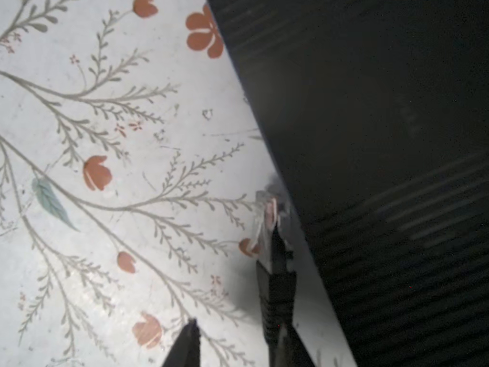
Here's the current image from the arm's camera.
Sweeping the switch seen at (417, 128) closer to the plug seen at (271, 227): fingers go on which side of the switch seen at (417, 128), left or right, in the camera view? right
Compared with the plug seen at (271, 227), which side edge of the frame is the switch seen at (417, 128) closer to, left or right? right
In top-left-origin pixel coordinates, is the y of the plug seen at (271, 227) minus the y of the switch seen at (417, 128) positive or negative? positive
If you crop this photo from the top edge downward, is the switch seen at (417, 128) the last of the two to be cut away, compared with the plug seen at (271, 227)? no
